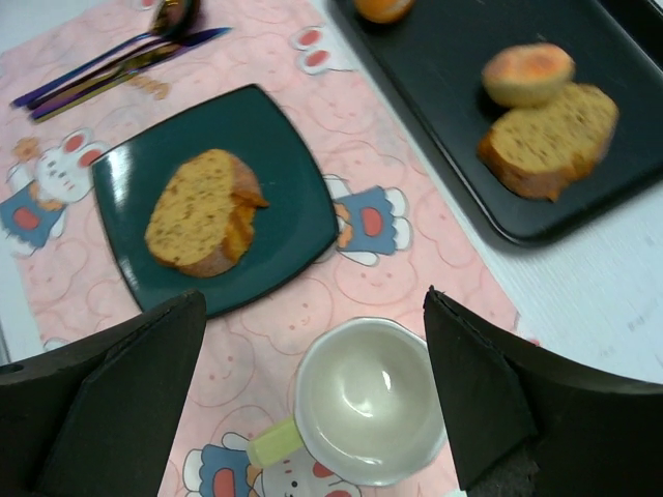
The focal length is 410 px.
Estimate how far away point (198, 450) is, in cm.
31.3
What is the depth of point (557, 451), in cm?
6.5
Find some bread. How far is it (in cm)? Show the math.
Location: (540, 149)
Opposite edges: (501, 180), (606, 96)
Span in pixels = √((606 - 501)² + (180 - 96)²) = 134 px
Physical span ≈ 11.2 cm
Distance from the camera = focal length × physical span / span in pixels = 410 × 11.2 / 134 = 34.3 cm
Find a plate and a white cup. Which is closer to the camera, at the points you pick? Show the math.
Plate: pixel (242, 123), depth ≈ 36.1 cm
White cup: pixel (380, 390), depth ≈ 29.0 cm
Compare the depths: 29.0 < 36.1
Answer: white cup
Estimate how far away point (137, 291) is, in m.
0.332
